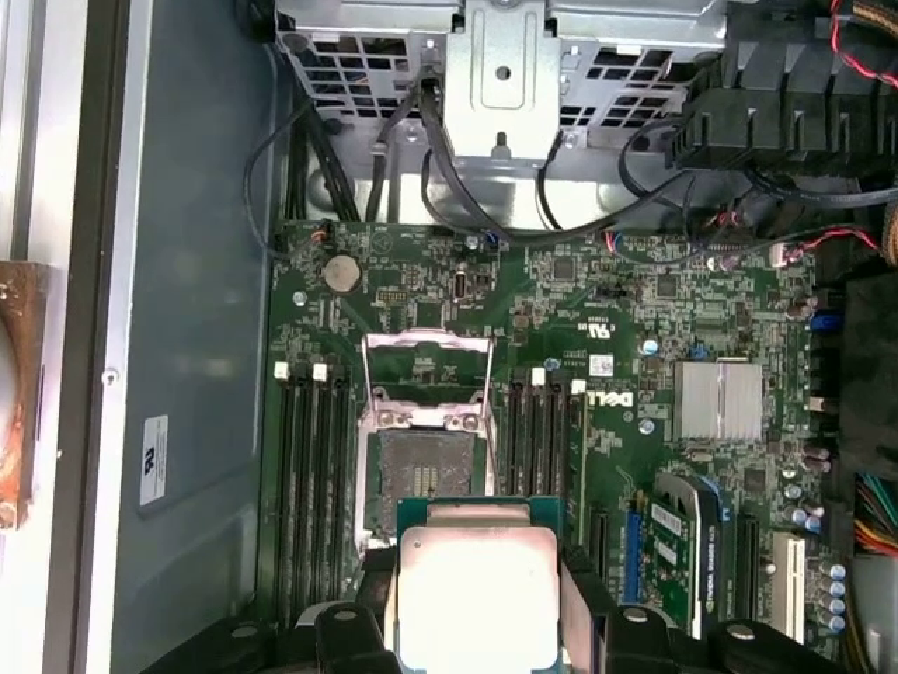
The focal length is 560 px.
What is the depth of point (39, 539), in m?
0.325
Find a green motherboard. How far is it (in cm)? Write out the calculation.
Position in the image: (627, 372)
Edge pixels: (264, 418), (802, 449)
Apparent size = √((802 - 264)² + (449 - 418)²) = 539 px
Real size ≈ 29.8 cm
Depth = focal length · real size / apparent size = 560 · 29.8 / 539 = 31.0 cm
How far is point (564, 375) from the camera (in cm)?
29.4
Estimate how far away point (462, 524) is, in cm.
15.0
